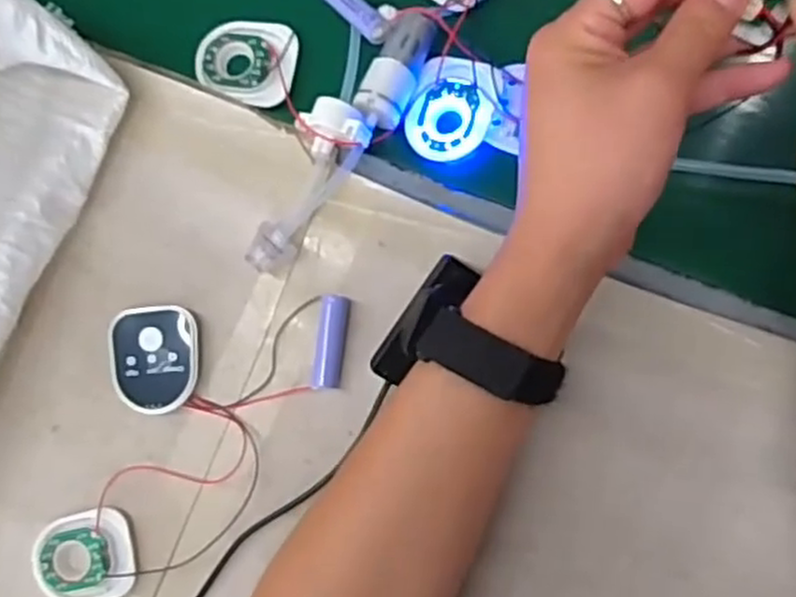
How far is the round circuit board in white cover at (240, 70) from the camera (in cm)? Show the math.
Endpoints: (194, 63), (297, 63)
Actual span: about 5.8 cm
Apparent span = 297 - 194 = 103 px
Focal length: about 750 px
Distance = focal length * actual span / apparent span = 750 * 5.8 / 103 = 42.2 cm
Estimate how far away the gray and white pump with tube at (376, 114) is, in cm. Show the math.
Endpoints: (431, 15), (267, 272)
Actual span: about 16.1 cm
Apparent span = sqrt((431 - 267)^2 + (272 - 15)^2) = 305 px
Distance = focal length * actual span / apparent span = 750 * 16.1 / 305 = 39.6 cm
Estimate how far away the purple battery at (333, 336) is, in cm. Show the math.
Endpoints: (336, 295), (324, 388)
Actual span: about 5.0 cm
Apparent span = sqrt((336 - 324)^2 + (388 - 295)^2) = 94 px
Distance = focal length * actual span / apparent span = 750 * 5.0 / 94 = 39.9 cm
